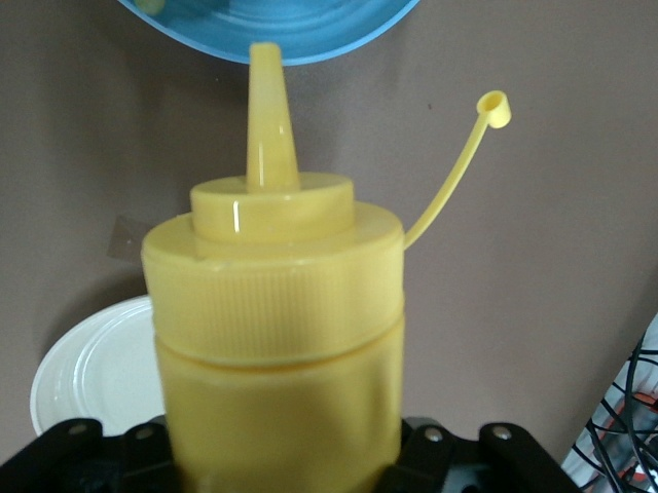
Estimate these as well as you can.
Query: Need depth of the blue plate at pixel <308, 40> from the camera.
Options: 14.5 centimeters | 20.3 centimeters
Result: 20.3 centimeters
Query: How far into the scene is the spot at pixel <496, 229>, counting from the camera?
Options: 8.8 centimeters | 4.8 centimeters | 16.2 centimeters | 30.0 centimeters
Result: 30.0 centimeters
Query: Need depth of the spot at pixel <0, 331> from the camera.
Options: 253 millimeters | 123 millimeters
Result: 253 millimeters
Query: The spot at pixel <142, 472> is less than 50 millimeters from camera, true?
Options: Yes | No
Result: No
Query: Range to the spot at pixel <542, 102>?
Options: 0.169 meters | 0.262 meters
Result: 0.262 meters
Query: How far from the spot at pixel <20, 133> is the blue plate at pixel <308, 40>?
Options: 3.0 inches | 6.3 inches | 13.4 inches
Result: 6.3 inches
